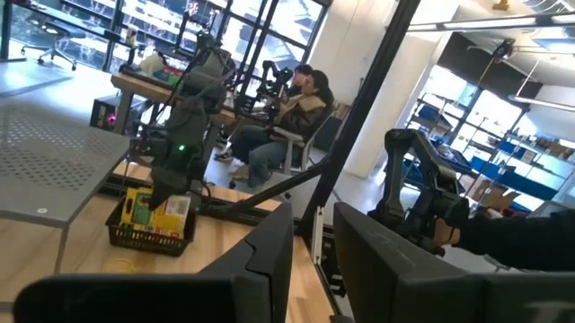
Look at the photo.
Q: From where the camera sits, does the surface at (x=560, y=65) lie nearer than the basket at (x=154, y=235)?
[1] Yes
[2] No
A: [2] No
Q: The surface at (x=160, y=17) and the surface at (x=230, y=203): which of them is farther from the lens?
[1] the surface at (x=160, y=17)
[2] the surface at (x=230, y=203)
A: [1] the surface at (x=160, y=17)
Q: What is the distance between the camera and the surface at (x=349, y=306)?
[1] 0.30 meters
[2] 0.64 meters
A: [2] 0.64 meters
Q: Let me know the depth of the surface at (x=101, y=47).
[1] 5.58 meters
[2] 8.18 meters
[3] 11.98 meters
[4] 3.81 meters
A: [4] 3.81 meters
